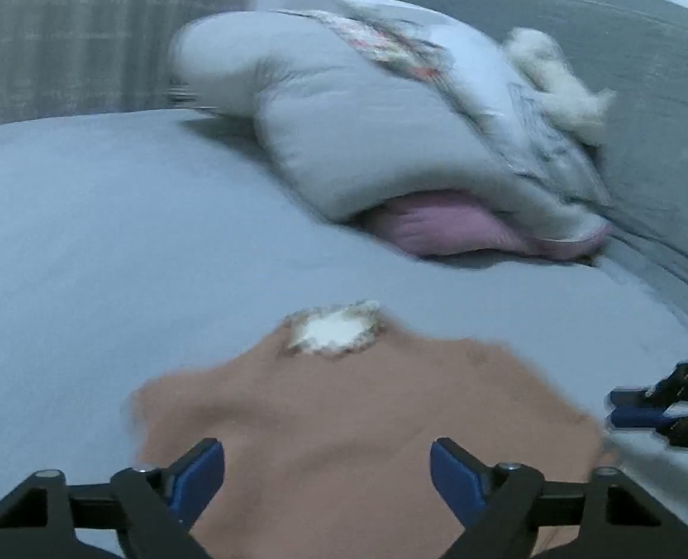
The camera is separated from the spot at pixel (x=572, y=261) by 73 centimeters.
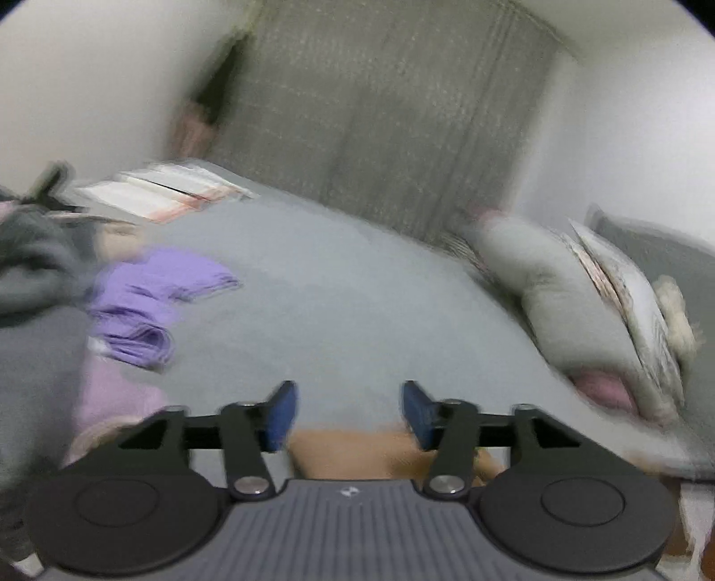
The camera is separated from the spot at pixel (x=374, y=187) by 233 centimeters.
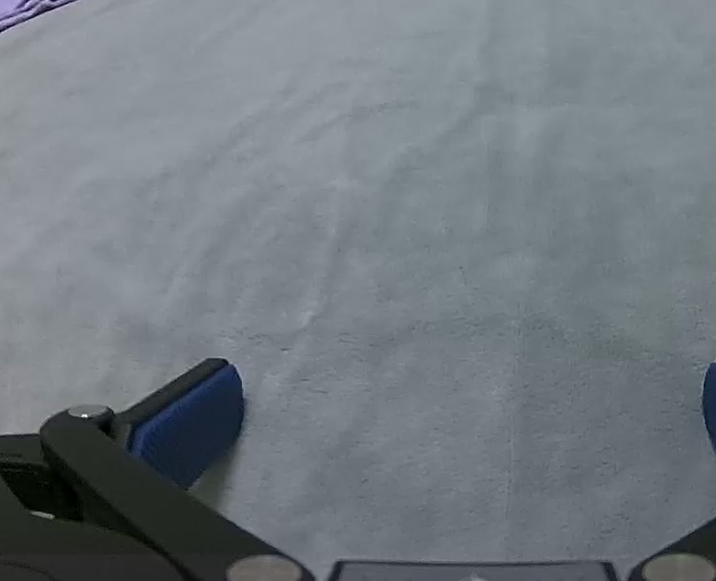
The camera is separated from the spot at pixel (x=291, y=383) by 16 centimeters.
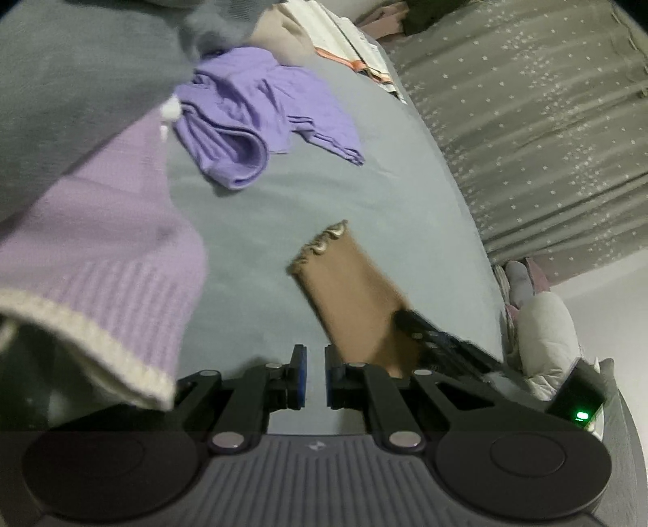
The camera is separated from the spot at pixel (x=96, y=172) by 11 centimeters.
